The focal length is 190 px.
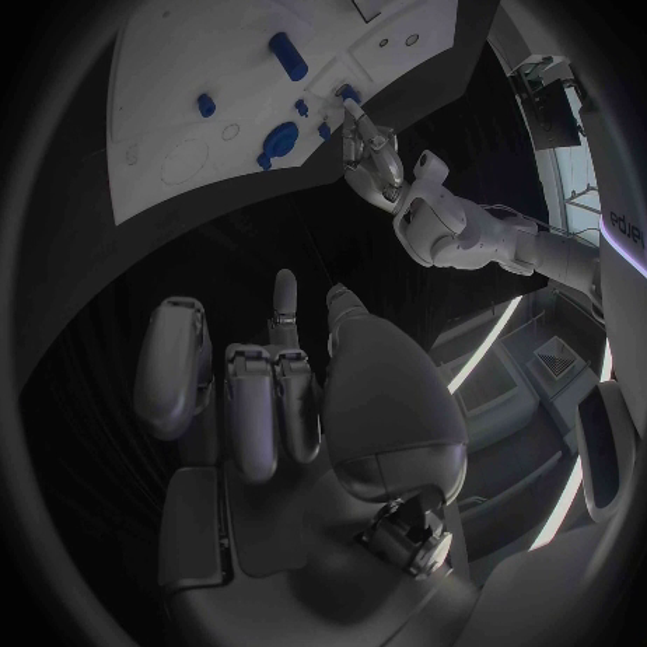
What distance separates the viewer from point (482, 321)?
7.246 ft

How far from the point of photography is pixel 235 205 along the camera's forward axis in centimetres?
35.8

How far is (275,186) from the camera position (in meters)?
0.42

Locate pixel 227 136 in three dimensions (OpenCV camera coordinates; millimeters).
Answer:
(-115, -181, 166)

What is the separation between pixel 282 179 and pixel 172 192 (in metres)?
0.29

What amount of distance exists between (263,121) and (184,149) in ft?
0.35

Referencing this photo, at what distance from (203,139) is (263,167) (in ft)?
0.42

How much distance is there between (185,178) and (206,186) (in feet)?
0.20

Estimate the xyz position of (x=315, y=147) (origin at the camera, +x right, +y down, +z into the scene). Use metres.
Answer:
(-0.016, -0.315, 0.350)

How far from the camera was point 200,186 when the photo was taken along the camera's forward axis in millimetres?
217

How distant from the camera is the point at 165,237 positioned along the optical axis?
24.5 cm

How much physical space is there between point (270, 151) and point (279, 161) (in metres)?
0.09

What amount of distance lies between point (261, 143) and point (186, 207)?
0.14m

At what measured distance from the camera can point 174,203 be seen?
0.20 meters

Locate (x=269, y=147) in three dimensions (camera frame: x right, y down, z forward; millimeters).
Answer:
(-80, -212, 229)

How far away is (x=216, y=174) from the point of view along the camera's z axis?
0.21 m

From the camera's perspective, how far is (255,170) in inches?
11.14

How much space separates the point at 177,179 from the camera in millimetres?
161
